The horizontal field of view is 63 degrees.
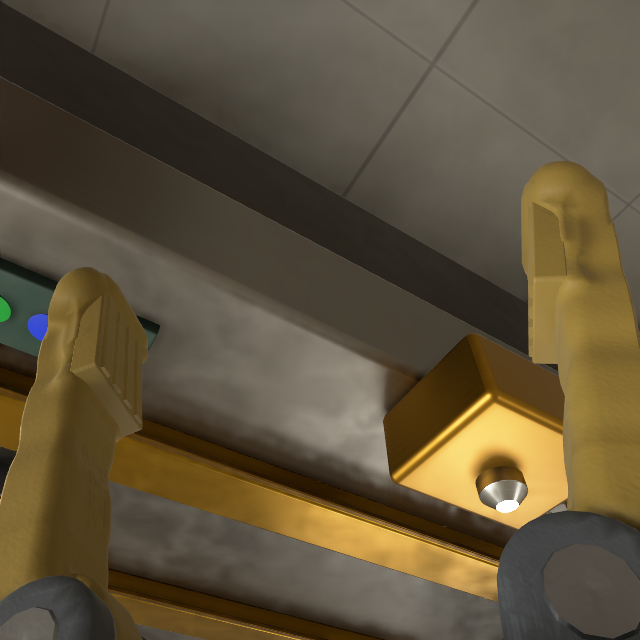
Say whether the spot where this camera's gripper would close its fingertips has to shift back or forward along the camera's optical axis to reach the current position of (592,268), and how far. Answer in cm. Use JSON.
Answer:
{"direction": "back", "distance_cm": 4.1}

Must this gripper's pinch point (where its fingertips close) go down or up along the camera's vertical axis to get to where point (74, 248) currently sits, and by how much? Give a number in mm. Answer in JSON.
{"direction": "up", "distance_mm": 34}

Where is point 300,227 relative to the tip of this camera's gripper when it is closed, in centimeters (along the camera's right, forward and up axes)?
(-2.9, 66.5, 12.7)

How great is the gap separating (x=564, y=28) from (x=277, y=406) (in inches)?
39.64

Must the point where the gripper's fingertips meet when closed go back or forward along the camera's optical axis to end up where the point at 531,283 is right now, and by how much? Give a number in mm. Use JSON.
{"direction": "back", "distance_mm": 41}

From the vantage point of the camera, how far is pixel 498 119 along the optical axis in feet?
3.710

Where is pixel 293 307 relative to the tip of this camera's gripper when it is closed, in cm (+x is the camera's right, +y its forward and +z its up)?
(-1.9, 26.0, -0.5)

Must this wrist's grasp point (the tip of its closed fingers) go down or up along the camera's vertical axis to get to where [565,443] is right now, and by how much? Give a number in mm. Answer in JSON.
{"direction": "down", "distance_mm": 33}

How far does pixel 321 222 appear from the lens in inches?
33.63

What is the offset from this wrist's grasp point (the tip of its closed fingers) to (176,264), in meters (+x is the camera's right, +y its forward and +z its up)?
(-0.099, 0.228, 0.024)

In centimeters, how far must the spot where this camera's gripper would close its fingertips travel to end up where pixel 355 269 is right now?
36.5

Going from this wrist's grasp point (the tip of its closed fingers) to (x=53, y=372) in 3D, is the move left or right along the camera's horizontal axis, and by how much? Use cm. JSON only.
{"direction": "left", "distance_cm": 5.5}

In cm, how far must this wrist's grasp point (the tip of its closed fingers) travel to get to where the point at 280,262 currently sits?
29.9

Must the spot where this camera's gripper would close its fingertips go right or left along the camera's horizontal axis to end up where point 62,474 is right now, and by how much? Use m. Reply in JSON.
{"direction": "left", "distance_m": 0.042}

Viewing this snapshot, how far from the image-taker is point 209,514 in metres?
0.553

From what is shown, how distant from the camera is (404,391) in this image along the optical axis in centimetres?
43.9

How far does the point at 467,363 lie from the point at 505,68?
36.30 inches

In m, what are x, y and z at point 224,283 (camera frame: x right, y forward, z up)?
(-0.069, 0.374, 0.026)

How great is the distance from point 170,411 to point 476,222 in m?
1.028

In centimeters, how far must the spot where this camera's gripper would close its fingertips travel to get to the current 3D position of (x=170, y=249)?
25.3
